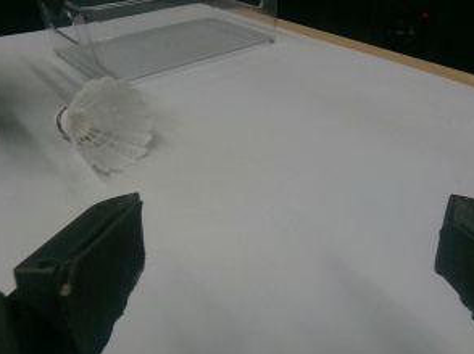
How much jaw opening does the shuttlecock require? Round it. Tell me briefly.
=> It's about 6 cm across.
